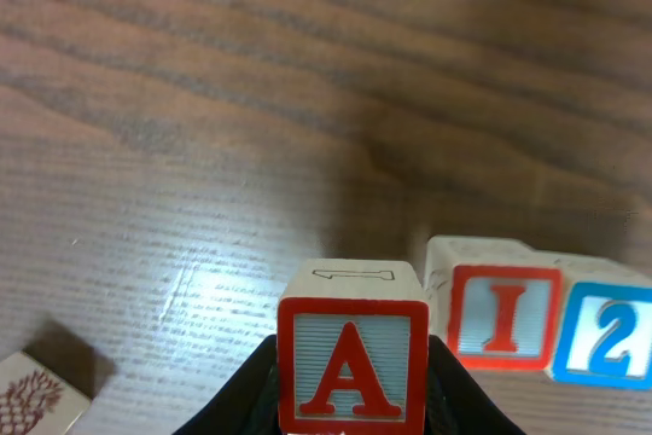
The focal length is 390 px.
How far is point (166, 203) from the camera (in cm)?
12.7
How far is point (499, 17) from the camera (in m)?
0.118
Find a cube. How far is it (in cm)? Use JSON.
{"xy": [620, 306], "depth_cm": 10.2}
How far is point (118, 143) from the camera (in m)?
0.124
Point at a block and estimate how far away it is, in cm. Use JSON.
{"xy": [351, 306], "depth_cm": 7.9}
